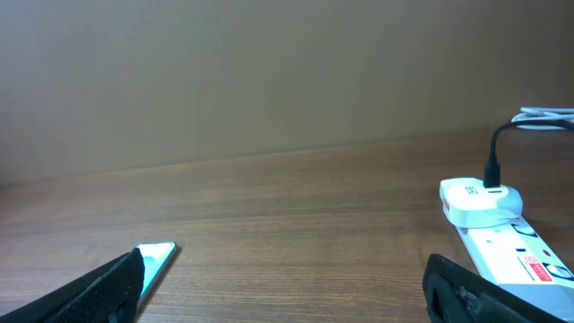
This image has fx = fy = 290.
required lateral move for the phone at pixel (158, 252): left
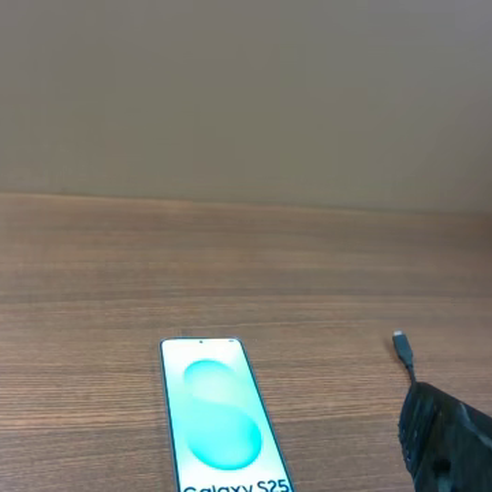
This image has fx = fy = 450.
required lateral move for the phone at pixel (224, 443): right
